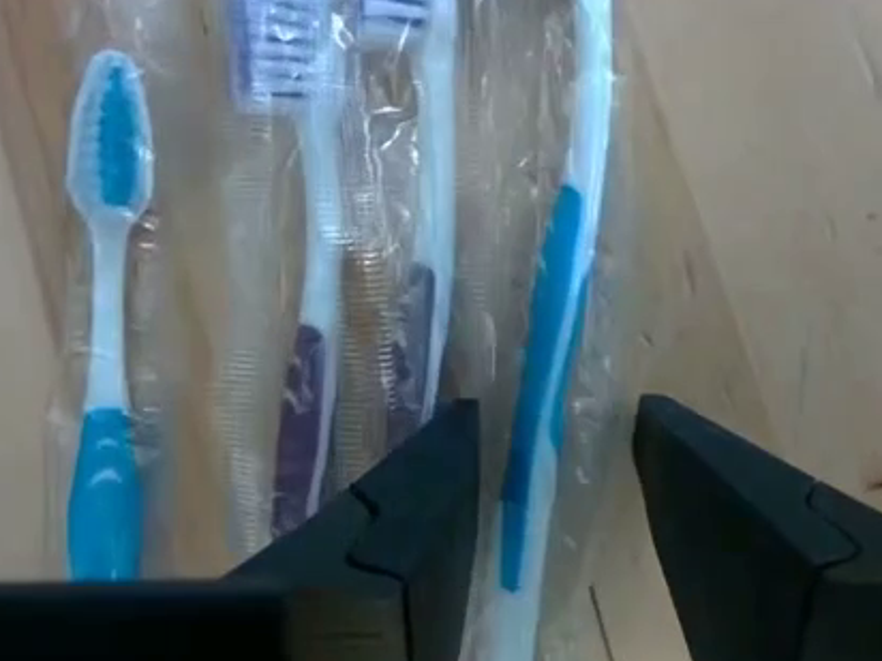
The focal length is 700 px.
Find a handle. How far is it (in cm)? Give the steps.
Position in the image: (105, 495)
Opposite edges: (71, 495), (142, 495)
Apparent size = 142 - 71 = 71 px
Actual size ≈ 1.3 cm
Depth = focal length × actual size / apparent size = 700 × 1.3 / 71 = 12.8 cm
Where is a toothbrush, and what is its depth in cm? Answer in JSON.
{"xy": [110, 172], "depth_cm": 12.1}
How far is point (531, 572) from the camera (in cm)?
10.9
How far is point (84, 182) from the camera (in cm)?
12.3
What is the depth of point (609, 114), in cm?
10.7
